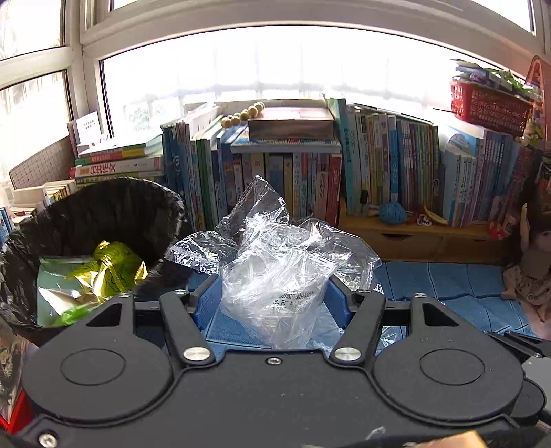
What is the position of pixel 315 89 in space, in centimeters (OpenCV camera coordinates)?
(11.7, -35.8, 65.1)

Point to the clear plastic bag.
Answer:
(275,262)

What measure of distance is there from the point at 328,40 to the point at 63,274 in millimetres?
797

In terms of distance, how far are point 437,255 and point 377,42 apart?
0.58 m

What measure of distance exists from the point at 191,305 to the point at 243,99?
645 millimetres

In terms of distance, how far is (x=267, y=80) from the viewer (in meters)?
0.66

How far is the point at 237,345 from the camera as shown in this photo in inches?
15.01

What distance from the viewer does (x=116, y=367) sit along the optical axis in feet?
0.15

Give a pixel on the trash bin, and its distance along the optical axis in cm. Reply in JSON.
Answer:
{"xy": [114, 206], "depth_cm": 35.7}

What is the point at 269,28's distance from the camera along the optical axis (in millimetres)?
568

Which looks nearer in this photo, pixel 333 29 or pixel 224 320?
pixel 224 320

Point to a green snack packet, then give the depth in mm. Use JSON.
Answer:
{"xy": [103, 269], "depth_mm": 297}

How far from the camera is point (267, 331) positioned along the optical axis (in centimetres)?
14.3

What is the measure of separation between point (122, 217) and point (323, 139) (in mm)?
386

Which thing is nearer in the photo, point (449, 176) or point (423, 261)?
point (449, 176)

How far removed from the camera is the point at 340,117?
0.44 metres

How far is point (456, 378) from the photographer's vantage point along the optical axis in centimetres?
4.1

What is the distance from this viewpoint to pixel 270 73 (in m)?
0.64

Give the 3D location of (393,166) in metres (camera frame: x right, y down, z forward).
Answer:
(0.253, -0.109, 0.499)

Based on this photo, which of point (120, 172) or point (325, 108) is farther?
point (325, 108)
